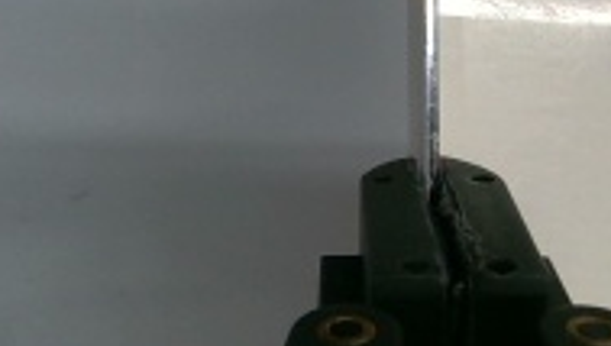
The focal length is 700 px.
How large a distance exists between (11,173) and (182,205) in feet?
0.140

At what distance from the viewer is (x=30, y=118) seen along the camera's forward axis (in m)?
0.183

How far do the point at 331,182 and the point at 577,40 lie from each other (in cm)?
9.3

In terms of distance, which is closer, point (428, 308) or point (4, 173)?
point (428, 308)

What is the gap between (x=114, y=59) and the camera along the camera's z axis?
0.646 ft

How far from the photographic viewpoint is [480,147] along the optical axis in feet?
0.416

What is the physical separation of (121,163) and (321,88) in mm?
69

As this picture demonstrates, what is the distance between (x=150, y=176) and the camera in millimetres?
192

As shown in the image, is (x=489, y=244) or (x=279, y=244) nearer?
(x=489, y=244)

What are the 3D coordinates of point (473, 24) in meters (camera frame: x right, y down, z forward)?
(0.033, -0.029, 0.134)

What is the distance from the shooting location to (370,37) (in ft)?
0.787

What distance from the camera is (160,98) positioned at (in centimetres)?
20.0

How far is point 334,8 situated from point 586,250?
13.5 cm

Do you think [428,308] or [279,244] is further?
[279,244]

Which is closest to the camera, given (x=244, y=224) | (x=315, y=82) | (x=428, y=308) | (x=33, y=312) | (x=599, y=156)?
(x=428, y=308)

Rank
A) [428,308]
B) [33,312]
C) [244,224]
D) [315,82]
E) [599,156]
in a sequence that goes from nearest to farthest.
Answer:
[428,308] → [599,156] → [33,312] → [244,224] → [315,82]

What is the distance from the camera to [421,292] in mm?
76

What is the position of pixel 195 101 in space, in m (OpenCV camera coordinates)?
(-0.031, -0.020, 0.204)

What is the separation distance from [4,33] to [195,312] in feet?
0.283

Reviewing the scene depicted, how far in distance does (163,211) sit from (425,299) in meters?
0.125

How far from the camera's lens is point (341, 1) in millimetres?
238

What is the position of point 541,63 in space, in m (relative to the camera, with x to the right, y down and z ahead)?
(0.048, -0.022, 0.138)

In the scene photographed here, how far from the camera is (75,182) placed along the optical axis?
0.183m
